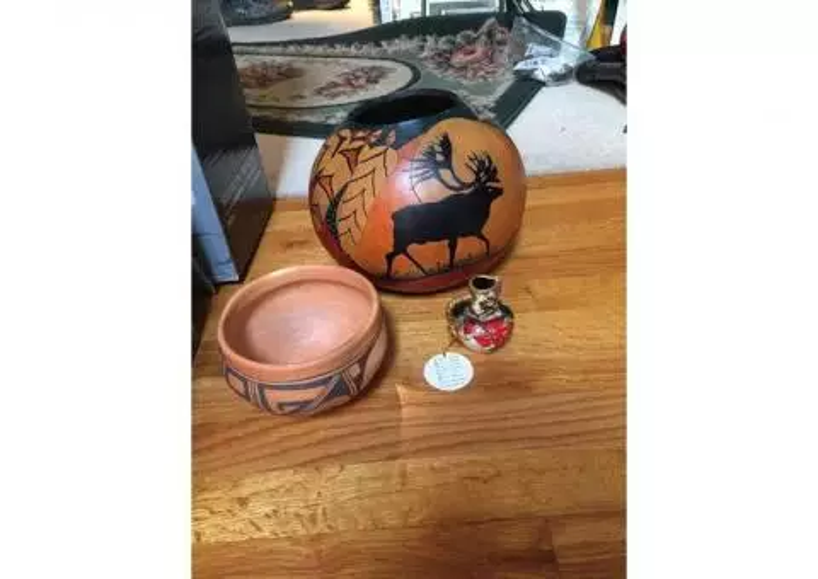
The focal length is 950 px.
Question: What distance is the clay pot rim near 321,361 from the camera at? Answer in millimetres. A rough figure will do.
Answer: 762 mm.

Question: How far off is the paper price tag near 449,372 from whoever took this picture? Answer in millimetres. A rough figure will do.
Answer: 858 mm.

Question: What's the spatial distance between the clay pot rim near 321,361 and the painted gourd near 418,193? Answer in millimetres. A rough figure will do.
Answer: 179 mm.

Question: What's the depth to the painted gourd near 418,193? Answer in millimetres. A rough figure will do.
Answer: 837 mm.

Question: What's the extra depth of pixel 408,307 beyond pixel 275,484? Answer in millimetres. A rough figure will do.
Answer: 154 mm.

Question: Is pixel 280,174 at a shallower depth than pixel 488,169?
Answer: No.

